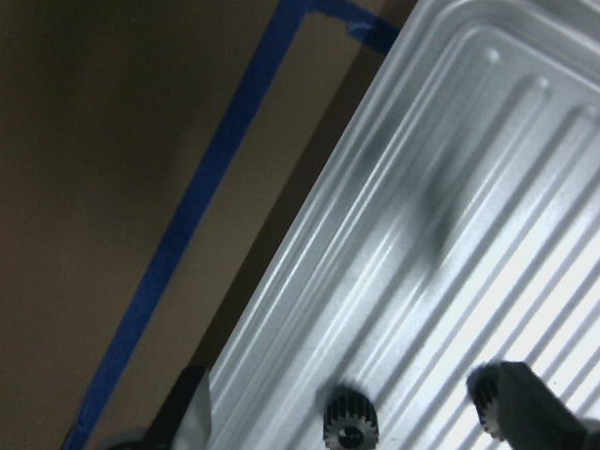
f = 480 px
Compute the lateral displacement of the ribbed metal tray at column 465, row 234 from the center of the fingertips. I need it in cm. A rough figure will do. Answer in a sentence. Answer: That's 4 cm right.
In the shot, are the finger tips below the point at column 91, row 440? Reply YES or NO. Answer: NO.
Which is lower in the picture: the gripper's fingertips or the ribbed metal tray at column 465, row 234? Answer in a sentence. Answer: The gripper's fingertips are lower in the picture.
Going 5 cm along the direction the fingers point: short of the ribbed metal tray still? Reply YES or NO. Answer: NO.
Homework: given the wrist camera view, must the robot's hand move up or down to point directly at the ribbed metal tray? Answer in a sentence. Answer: Nudge it up.
